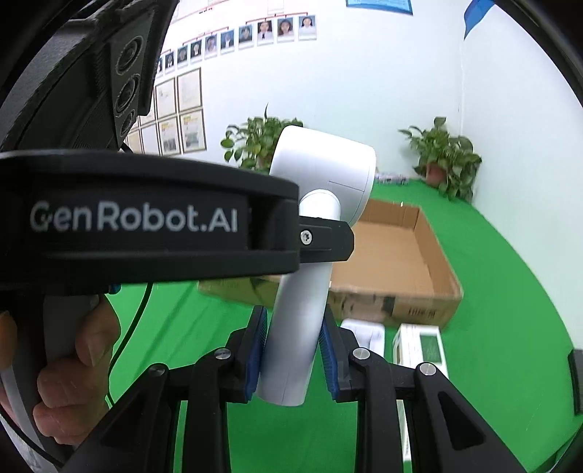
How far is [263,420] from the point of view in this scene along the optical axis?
19.9 cm

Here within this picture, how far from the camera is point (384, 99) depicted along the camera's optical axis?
94.0cm

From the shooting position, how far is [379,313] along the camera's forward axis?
11.38 inches

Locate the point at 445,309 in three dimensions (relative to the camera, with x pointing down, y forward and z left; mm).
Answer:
(80, 258, -218)

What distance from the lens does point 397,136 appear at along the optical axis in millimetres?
1035

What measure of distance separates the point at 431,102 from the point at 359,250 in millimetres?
1109

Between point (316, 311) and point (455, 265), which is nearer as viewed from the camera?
point (316, 311)

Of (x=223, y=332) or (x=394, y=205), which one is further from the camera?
(x=394, y=205)

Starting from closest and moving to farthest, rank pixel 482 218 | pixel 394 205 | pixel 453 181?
pixel 394 205, pixel 482 218, pixel 453 181

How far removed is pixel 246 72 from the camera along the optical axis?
1.03 meters

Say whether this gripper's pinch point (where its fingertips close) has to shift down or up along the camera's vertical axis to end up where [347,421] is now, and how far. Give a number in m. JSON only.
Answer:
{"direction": "down", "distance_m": 0.151}

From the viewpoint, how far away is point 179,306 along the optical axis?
344 millimetres

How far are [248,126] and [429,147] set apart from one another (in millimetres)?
941

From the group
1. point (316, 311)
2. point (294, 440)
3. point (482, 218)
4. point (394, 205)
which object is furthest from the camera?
point (482, 218)

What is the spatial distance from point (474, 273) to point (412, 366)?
360mm

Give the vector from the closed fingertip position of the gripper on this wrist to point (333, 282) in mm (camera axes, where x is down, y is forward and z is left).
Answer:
(15, 260, -72)

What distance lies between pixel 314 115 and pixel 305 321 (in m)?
1.30

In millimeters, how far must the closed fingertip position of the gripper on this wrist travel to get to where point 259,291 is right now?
202

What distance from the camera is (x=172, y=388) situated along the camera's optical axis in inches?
2.33

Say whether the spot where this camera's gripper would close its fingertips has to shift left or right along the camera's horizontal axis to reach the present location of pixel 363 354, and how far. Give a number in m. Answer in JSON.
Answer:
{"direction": "right", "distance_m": 0.026}

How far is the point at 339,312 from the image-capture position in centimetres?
30.6

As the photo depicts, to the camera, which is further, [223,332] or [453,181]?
[453,181]

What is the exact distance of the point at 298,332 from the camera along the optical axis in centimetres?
9.1

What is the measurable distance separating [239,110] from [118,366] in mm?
1440

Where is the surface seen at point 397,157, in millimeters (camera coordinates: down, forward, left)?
(-548, 1100, -602)

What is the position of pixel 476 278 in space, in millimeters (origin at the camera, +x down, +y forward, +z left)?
(58, 383, -422)

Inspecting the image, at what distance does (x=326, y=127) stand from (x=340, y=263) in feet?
3.33
